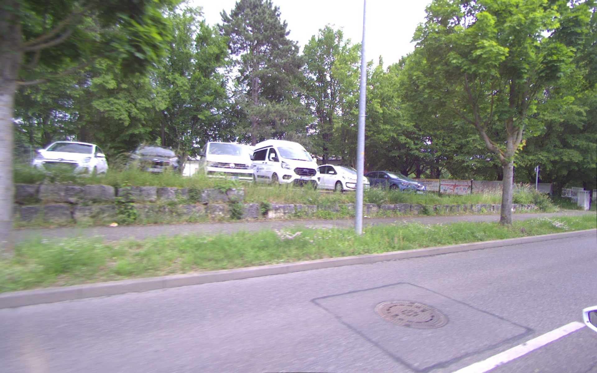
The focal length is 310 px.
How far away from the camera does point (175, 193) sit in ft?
30.5

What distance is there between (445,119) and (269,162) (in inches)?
298

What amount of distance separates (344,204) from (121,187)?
7.51m

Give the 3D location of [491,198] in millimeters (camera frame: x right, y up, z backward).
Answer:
(11394, -582, -18285)

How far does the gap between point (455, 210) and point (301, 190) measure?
321 inches

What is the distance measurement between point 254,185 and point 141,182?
143 inches

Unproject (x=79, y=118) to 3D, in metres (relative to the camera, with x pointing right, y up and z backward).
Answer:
(-16.03, 4.91, -22.15)

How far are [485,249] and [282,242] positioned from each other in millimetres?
5254

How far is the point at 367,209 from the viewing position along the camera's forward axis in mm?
12667

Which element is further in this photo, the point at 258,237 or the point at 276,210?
the point at 276,210

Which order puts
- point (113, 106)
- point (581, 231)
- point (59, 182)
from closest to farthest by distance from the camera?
point (59, 182)
point (581, 231)
point (113, 106)

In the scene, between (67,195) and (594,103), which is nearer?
(67,195)

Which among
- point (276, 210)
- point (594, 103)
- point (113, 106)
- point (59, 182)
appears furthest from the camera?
point (594, 103)

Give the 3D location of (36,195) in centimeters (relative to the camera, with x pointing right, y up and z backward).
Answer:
(-677, -17, -785)

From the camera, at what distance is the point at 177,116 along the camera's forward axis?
24045 mm

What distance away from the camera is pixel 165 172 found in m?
9.79

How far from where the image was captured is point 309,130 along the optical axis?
33536 millimetres

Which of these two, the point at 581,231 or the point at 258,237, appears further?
the point at 581,231

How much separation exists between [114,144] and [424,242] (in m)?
25.4

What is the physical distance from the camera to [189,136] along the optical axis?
25.0 meters

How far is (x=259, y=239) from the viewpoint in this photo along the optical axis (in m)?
6.42

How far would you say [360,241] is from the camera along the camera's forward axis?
7150 mm

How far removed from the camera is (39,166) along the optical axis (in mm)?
8390
